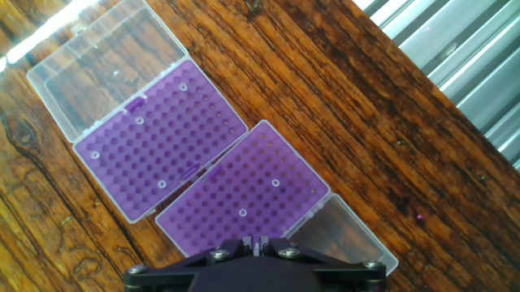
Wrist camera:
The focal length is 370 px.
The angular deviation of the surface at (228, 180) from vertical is 90 degrees.
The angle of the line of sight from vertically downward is 5 degrees.
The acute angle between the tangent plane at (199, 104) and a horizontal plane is 1 degree.
